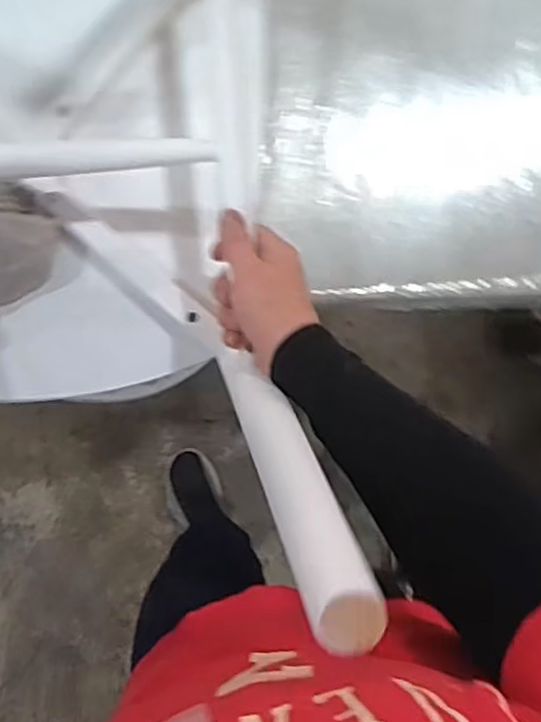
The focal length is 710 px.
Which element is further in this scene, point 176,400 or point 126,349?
point 176,400

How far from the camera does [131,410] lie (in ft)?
4.442

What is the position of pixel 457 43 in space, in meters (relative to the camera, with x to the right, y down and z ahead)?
(0.182, -0.308, 0.729)

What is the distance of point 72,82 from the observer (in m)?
0.623

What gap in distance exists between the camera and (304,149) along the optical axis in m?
0.710

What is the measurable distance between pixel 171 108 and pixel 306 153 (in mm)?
135

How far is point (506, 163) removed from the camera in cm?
72.8

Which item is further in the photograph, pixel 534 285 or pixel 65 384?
pixel 534 285

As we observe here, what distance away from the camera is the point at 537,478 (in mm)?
1407

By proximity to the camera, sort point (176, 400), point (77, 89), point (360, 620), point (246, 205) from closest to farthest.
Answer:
point (360, 620) → point (77, 89) → point (246, 205) → point (176, 400)

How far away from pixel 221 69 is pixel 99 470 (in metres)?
0.881

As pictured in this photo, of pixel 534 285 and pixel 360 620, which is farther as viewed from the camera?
pixel 534 285

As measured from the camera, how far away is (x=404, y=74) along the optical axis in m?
0.723

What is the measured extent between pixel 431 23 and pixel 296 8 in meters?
0.133

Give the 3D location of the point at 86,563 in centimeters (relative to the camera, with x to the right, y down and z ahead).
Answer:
(-36.8, 40.3, 137.4)

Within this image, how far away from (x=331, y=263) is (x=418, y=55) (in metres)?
0.219

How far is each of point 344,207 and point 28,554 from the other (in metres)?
1.007

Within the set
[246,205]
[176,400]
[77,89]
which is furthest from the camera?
[176,400]

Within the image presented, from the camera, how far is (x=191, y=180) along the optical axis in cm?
68.0

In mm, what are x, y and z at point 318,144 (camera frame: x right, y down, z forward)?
(46, -209, 712)

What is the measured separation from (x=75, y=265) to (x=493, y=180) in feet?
1.366

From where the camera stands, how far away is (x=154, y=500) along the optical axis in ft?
4.531

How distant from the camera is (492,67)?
73.2cm
